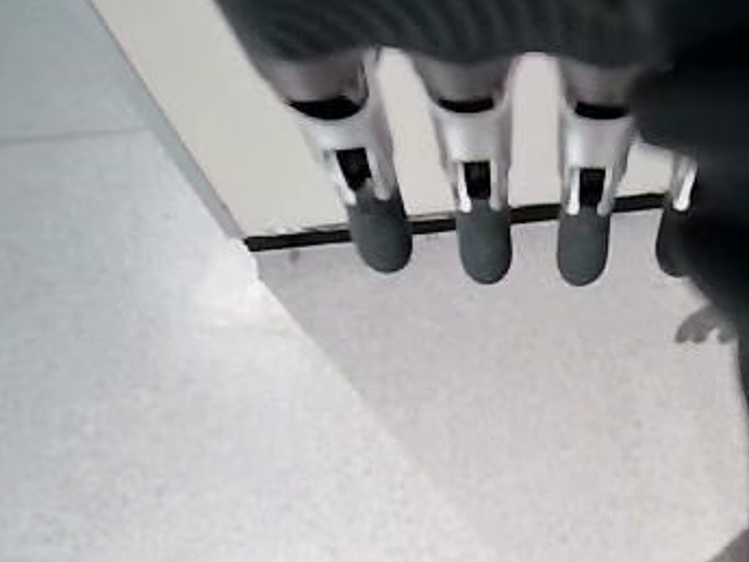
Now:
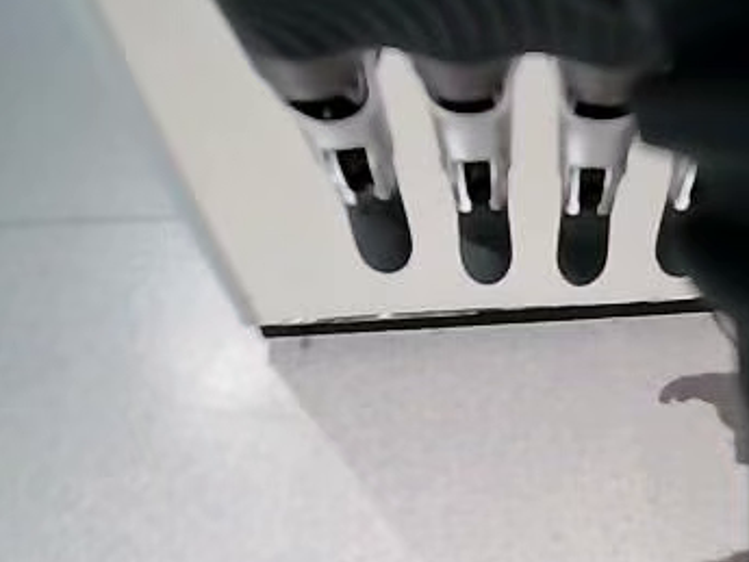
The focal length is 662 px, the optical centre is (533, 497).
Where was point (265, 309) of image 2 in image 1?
[246, 219]
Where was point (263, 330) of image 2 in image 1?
[249, 243]
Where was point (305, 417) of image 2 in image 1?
[302, 331]
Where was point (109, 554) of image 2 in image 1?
[117, 475]
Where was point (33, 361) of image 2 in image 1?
[24, 283]
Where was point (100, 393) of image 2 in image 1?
[94, 314]
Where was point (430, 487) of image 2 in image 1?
[434, 398]
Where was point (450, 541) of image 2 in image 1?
[456, 452]
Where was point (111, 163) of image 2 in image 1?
[85, 71]
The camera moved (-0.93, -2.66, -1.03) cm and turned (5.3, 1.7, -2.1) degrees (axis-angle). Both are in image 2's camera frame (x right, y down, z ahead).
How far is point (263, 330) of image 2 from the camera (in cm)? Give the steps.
In image 1: (249, 243)
Lens distortion: small
With the camera's turn undone = (249, 243) rotated by (-5.3, -1.7, 2.1) degrees = (243, 298)
Shift in y = 298 − 330 = -32 px
Pixels from centre = 298 − 497 = -199 px
Depth = (focal length × move down − pixels from centre × move ahead) ÷ shift = (662 × (-2.66) − (-199) × (-1.03)) ÷ (-32) = (-1760.92 − 204.97) ÷ (-32) = -1965.89 ÷ (-32) = 61.4 cm
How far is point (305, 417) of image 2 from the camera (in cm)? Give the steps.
In image 1: (302, 331)
Lens distortion: small
With the camera's turn undone = (302, 331) rotated by (-5.3, -1.7, 2.1) degrees = (290, 385)
Shift in y = 385 − 417 = -32 px
Pixels from centre = 385 − 497 = -112 px
Depth = (focal length × move down − pixels from centre × move ahead) ÷ shift = (662 × (-2.66) − (-112) × (-1.03)) ÷ (-32) = (-1760.92 − 115.36) ÷ (-32) = -1876.28 ÷ (-32) = 58.6 cm
